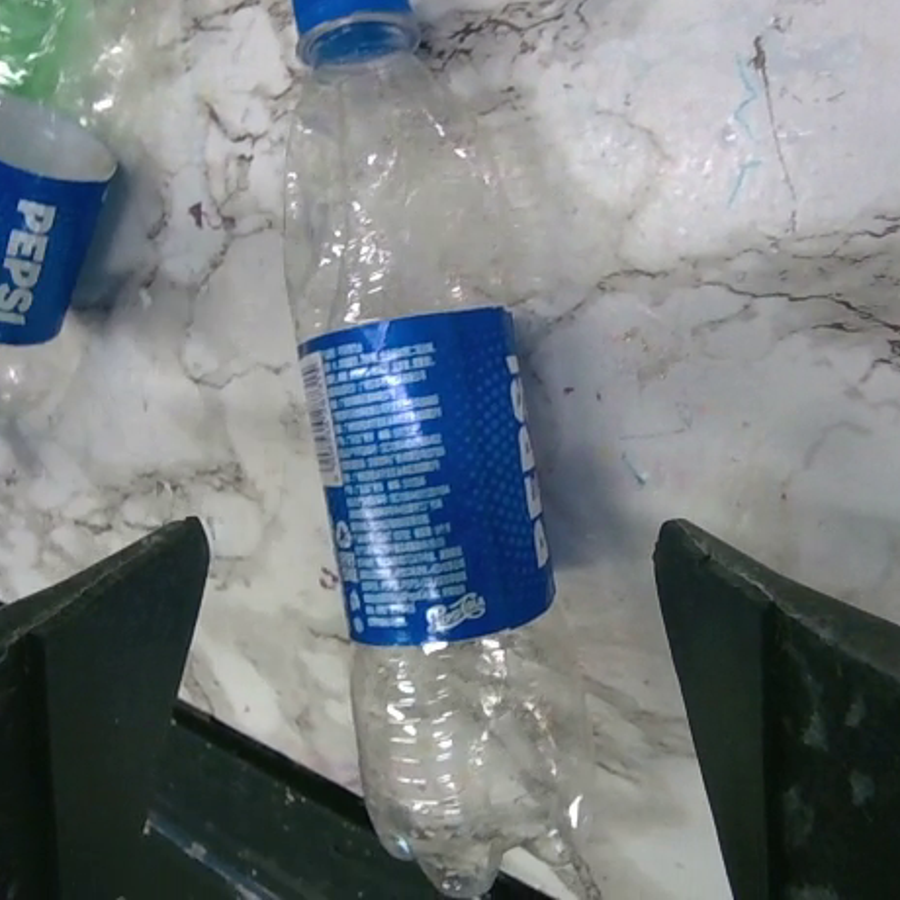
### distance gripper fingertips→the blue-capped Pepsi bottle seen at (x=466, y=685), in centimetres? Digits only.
6.1

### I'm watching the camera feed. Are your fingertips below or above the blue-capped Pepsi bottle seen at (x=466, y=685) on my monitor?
above

